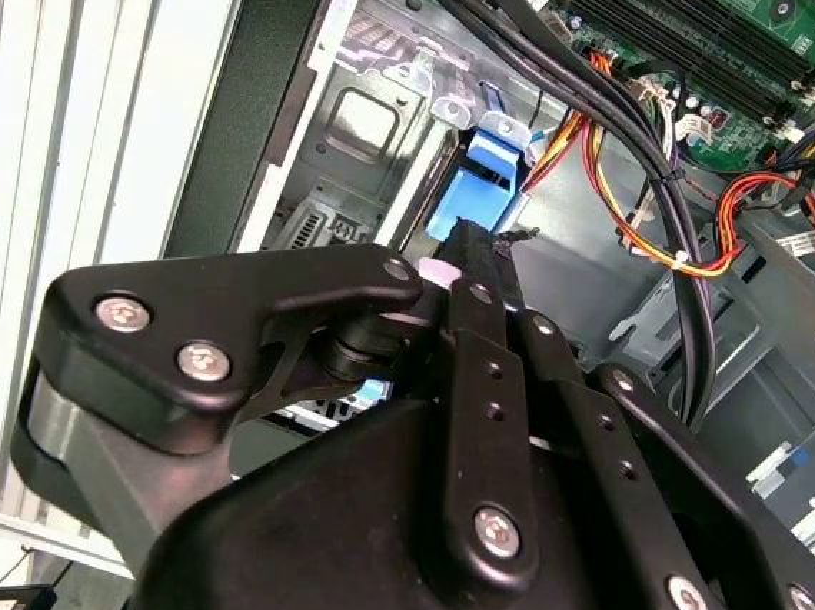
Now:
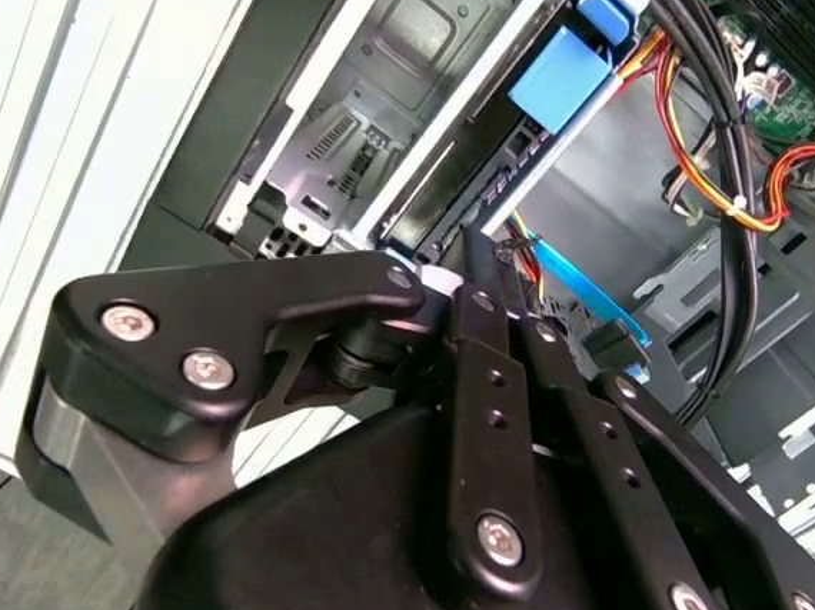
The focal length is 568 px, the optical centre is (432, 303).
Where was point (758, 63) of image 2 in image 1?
[689, 105]
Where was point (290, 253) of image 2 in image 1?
hidden
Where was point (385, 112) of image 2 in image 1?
[349, 200]
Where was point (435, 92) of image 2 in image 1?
[391, 174]
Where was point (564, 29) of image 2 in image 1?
[461, 170]
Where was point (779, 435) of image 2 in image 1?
[747, 478]
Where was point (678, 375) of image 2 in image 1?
hidden
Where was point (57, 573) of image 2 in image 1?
out of view
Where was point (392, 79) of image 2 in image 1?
[349, 170]
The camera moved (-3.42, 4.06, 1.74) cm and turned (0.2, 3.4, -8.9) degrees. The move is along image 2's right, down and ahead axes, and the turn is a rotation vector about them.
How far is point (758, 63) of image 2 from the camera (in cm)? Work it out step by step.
Match in image 1: (689, 105)
Lens distortion: small
With the camera's turn undone = (689, 105) rotated by (-0.2, -3.4, 8.9) degrees = (676, 151)
Parallax in y = 151 − 63 = 88 px
Pixels from centre = 151 − 303 = -152 px
Depth = (focal length × move down − pixels from centre × move ahead) ÷ parallax = (568 × 4.06 − (-152) × 1.74) ÷ 88 = (2306.08 − (-264.48)) ÷ 88 = 2570.56 ÷ 88 = 29.2 cm
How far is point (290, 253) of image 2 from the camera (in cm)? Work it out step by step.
Match in image 1: hidden, so can't triangulate
Depth by eye ≈ 20.2 cm
